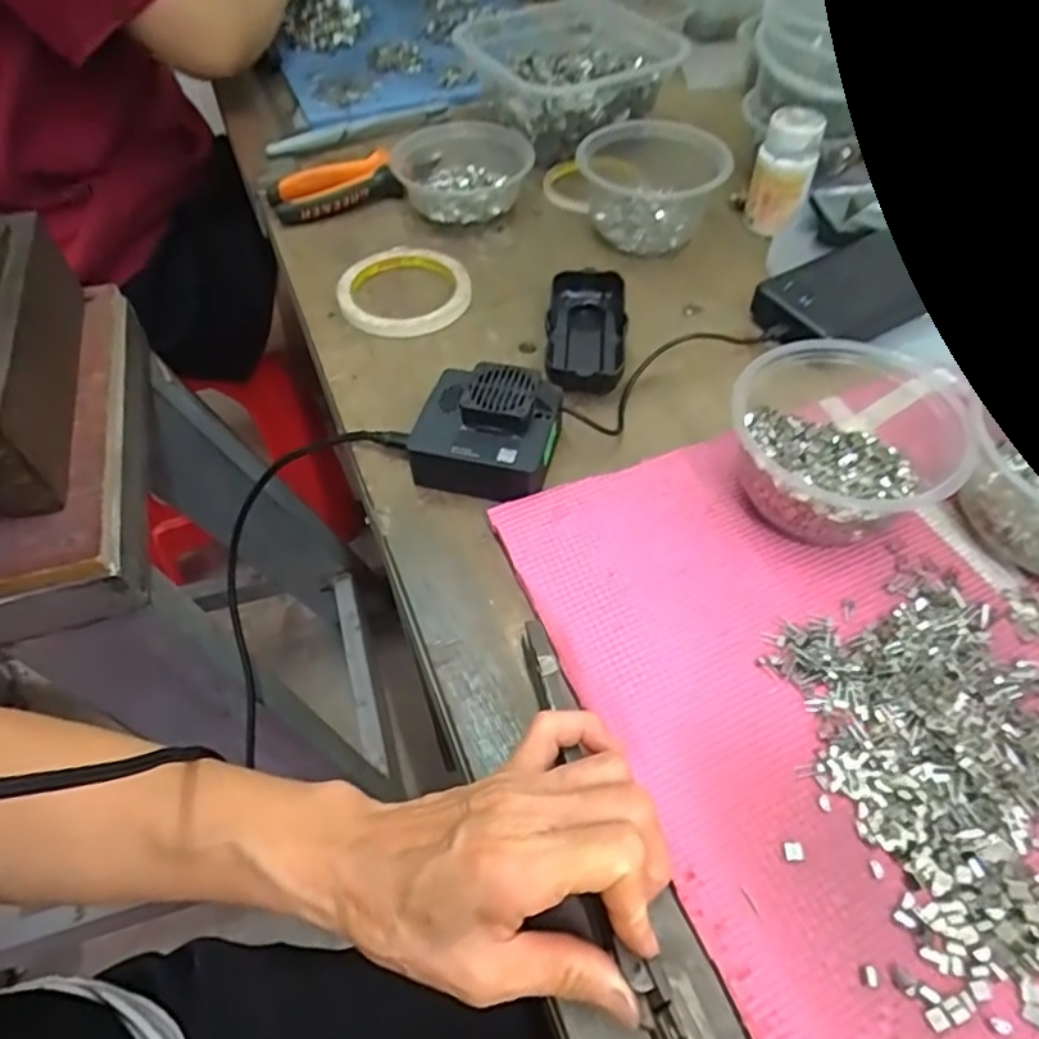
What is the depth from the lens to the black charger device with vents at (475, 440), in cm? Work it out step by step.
Edges: (410, 432), (560, 432)
True size across the line of sight ≈ 8.8 cm
Apparent size = 560 - 410 = 150 px
Focal length ≈ 720 px
Depth = focal length * true size / apparent size = 720 * 8.8 / 150 = 42.2 cm
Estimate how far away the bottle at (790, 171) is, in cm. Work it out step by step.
Edges: (802, 106), (764, 236)
True size across the line of sight ≈ 10.5 cm
Apparent size = sqrt((802 - 764)^2 + (236 - 106)^2) = 135 px
Depth = focal length * true size / apparent size = 720 * 10.5 / 135 = 56.0 cm
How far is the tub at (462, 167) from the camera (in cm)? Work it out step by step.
Edges: (389, 163), (534, 163)
True size across the line of sight ≈ 12.2 cm
Apparent size = 534 - 389 = 145 px
Depth = focal length * true size / apparent size = 720 * 12.2 / 145 = 60.6 cm
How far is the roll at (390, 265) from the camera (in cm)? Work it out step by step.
Edges: (335, 292), (472, 292)
True size across the line of sight ≈ 10.2 cm
Apparent size = 472 - 335 = 137 px
Depth = focal length * true size / apparent size = 720 * 10.2 / 137 = 53.6 cm
